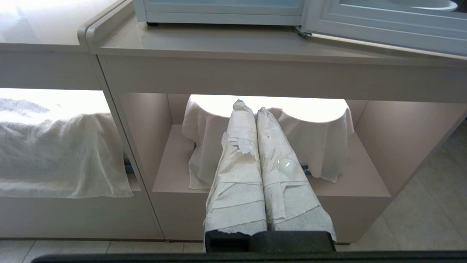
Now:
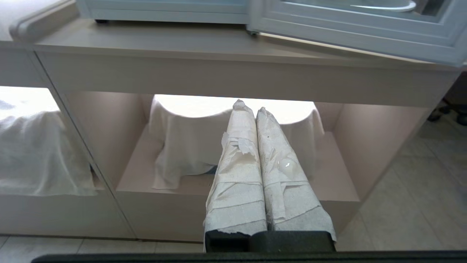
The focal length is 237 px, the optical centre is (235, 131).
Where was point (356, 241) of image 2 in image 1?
[379, 237]
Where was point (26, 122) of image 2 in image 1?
[65, 125]
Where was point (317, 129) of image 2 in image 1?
[349, 127]
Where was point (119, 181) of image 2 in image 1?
[154, 182]
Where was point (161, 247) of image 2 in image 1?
[188, 247]
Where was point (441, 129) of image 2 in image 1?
hidden
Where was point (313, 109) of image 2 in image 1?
[346, 106]
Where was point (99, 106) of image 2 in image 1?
[141, 108]
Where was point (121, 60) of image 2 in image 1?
[182, 61]
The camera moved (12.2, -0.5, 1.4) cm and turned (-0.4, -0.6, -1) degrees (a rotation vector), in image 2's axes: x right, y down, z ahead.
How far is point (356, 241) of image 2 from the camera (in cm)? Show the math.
Same point in image 1: (379, 237)
Lens distortion: small
With the camera's turn undone = (379, 237) rotated by (0.4, 0.6, 1) degrees = (380, 238)
Parallax in x = 380 - 356 = 24 px
Pixels from centre = 380 - 235 = 145 px
Depth = (focal length * move right - pixels from centre * move ahead) / parallax = (237 * 12.2 - 145 * 1.4) / 24 = (2891.4 - 203) / 24 = 2688.4 / 24 = 112.0 cm
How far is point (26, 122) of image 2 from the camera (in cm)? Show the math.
Same point in image 1: (65, 125)
Lens distortion: small
With the camera's turn undone = (65, 125) rotated by (0.4, 0.6, 1) degrees = (69, 120)
Parallax in x = 69 - 26 = 43 px
Pixels from centre = 69 - 235 = -166 px
Depth = (focal length * move right - pixels from centre * move ahead) / parallax = (237 * 12.2 - (-166) * 1.4) / 43 = (2891.4 - (-232.4)) / 43 = 3123.8 / 43 = 72.6 cm
